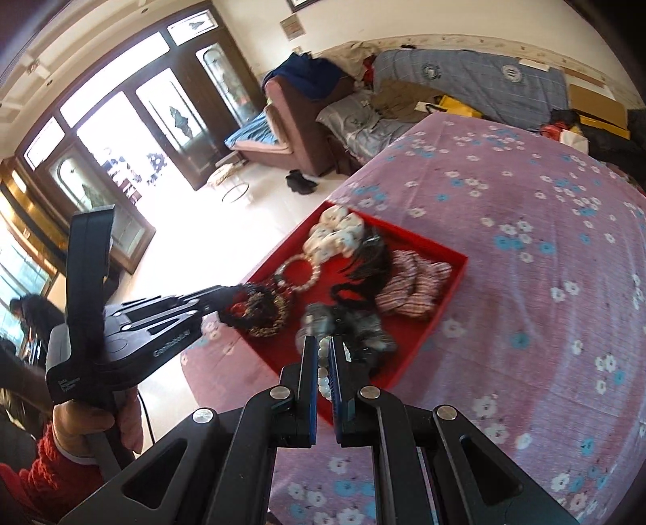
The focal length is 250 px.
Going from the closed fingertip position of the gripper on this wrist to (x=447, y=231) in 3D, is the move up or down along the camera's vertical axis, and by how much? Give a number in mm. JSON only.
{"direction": "up", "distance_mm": 105}

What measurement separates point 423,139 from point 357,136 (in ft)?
3.495

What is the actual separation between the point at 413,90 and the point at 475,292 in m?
1.659

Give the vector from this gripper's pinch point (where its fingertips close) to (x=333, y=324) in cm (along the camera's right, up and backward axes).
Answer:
(1.3, -0.9, -11.4)

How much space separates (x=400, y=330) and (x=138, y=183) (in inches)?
165.16

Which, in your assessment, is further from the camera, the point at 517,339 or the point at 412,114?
the point at 412,114

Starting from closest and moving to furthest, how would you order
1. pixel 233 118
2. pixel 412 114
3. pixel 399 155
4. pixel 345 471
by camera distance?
pixel 345 471 < pixel 399 155 < pixel 412 114 < pixel 233 118

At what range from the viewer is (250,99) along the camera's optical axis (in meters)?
2.819

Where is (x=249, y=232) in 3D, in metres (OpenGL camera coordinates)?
(-0.550, 0.363, -1.882)

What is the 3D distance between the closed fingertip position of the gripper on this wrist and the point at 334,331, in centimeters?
11.8

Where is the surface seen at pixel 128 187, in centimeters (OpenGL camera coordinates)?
(-293.2, 140.0, -279.3)

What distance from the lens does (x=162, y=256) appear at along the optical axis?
7.494ft

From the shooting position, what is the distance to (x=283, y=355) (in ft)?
0.956

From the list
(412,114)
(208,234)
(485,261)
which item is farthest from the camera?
(208,234)

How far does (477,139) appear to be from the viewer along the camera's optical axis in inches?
16.68

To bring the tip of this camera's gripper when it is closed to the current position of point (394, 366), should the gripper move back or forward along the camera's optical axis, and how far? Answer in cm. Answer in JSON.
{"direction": "forward", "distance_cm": 11.3}

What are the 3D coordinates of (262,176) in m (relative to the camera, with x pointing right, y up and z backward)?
(-0.595, 1.067, -2.401)

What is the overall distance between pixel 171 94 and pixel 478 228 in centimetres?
361.9

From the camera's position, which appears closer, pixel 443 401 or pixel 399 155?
pixel 443 401

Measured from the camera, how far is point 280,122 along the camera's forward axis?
159.6cm

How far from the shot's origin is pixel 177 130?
8.041 feet

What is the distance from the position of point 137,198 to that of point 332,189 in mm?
3252

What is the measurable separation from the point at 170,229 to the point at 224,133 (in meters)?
1.554

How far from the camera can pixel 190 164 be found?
9.298 ft

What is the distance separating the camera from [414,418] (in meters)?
0.065

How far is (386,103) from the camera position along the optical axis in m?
1.352

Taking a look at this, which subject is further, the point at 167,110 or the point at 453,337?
the point at 167,110
